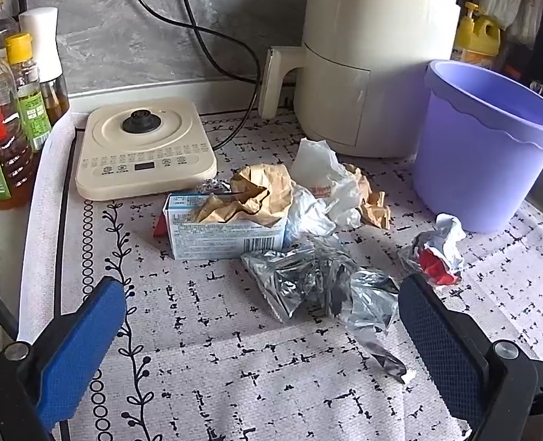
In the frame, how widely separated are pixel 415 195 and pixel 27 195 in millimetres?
499

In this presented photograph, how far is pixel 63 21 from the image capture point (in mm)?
394

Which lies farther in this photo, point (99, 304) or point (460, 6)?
point (460, 6)

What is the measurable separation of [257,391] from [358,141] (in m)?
0.347

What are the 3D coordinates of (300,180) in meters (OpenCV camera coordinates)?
(0.033, -0.044, 0.386)

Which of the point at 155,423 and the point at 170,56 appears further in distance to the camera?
the point at 170,56

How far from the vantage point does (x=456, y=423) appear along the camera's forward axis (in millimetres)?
220

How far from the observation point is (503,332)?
28.4cm

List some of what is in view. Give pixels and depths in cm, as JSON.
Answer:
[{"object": "cream induction cooker", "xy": [146, 150], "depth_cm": 41.5}, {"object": "brown paper", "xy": [255, 193], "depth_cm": 28.7}, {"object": "small carton", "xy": [226, 233], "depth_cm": 31.2}]

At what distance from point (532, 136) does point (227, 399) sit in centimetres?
35.4

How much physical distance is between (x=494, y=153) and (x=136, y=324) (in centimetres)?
37.4

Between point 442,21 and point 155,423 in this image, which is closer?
point 155,423

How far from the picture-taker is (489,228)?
0.378 metres

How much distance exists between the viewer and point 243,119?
0.549 meters

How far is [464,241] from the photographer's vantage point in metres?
0.380

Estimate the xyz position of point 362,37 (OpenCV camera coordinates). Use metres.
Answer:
(0.112, -0.217, 0.372)

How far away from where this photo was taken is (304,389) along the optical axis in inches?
9.70

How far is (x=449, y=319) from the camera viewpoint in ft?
0.288
